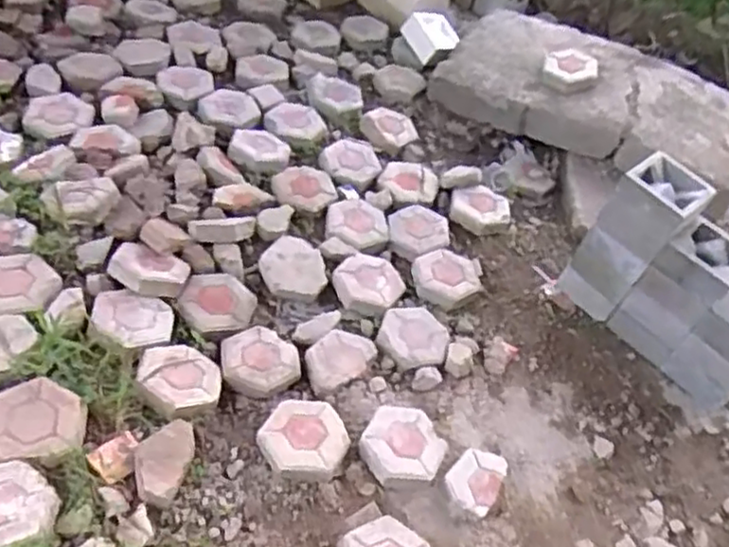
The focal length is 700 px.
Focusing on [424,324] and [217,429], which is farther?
[424,324]

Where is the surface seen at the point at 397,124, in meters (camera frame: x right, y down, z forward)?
(0.118, -0.539, 2.550)

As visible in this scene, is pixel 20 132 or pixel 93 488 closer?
pixel 93 488

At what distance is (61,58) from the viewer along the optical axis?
7.644 ft

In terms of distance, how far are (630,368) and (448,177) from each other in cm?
84.2

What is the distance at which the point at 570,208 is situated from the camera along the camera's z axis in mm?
2407

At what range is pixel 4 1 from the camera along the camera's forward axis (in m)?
2.37

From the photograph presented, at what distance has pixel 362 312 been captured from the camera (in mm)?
1986

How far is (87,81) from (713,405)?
2.15m

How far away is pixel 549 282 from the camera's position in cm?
220.2

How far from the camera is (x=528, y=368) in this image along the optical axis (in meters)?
2.01

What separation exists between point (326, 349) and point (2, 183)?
970 millimetres

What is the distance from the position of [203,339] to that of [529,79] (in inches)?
60.13

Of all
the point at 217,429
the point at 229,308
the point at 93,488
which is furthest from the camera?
the point at 229,308

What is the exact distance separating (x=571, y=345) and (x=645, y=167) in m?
0.55

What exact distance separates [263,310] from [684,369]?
1.21 m

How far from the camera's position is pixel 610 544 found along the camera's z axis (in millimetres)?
1723

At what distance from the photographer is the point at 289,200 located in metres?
2.16

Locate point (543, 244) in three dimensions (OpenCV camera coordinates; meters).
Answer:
(0.594, -0.096, 2.333)

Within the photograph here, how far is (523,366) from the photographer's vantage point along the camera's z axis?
2.01m

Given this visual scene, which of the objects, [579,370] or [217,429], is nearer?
[217,429]

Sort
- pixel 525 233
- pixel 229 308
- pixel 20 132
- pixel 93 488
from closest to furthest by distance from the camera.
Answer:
1. pixel 93 488
2. pixel 229 308
3. pixel 20 132
4. pixel 525 233

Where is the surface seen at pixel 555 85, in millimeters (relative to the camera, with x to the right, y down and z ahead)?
(678, -668, 2507)
